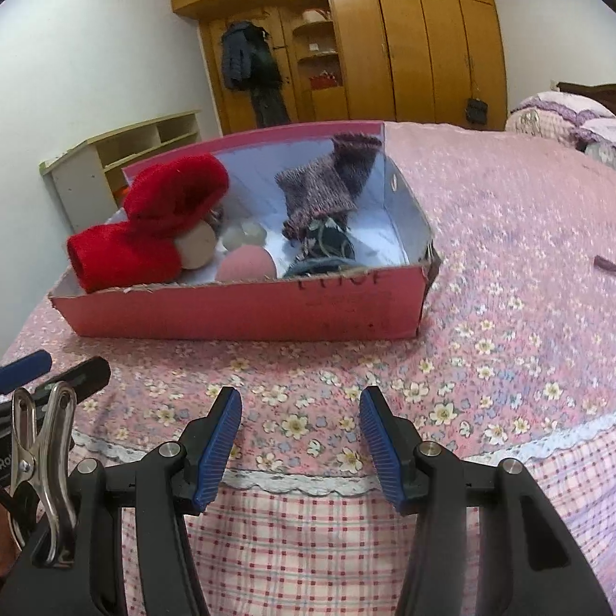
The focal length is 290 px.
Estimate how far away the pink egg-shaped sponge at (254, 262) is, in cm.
18.1
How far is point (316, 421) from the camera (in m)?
0.129
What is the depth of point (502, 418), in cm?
11.0
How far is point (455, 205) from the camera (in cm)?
25.6
